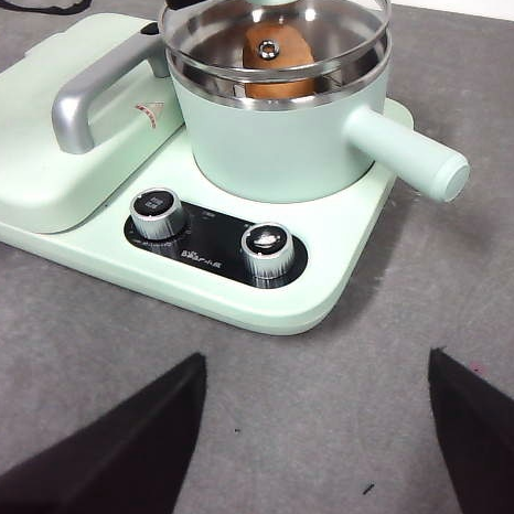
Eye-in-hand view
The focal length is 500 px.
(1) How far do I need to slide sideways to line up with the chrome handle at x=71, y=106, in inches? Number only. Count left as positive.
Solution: 6.4
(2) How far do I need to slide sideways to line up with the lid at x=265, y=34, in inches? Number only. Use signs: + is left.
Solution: 1.4
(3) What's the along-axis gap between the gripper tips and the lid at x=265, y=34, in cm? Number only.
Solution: 27.4
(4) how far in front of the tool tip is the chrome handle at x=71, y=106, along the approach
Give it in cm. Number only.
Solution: 24.4
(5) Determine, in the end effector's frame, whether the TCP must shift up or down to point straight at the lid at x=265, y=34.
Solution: up
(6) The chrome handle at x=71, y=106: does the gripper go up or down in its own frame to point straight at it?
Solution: up
